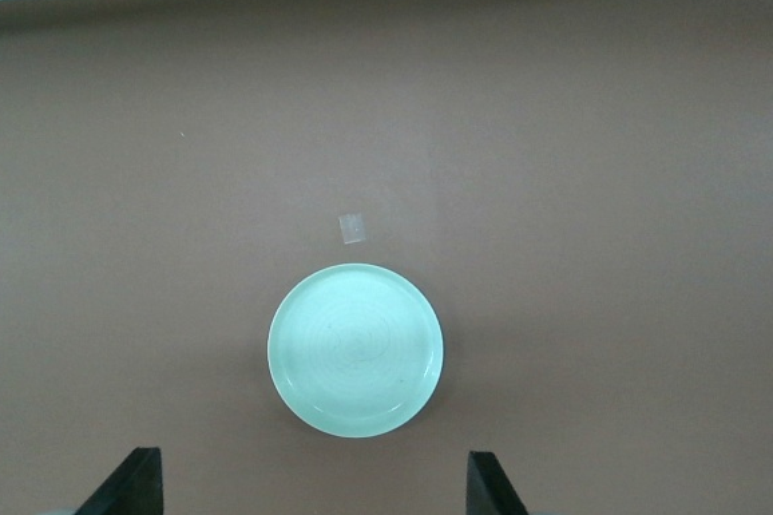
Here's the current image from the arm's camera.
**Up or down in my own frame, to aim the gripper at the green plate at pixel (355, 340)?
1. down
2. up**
1.

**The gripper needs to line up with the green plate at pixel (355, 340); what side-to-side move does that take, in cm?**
Right 1.6 centimetres

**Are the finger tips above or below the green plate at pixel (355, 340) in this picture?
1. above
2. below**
2.

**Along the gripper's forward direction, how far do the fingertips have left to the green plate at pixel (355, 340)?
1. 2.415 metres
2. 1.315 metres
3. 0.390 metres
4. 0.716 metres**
3.

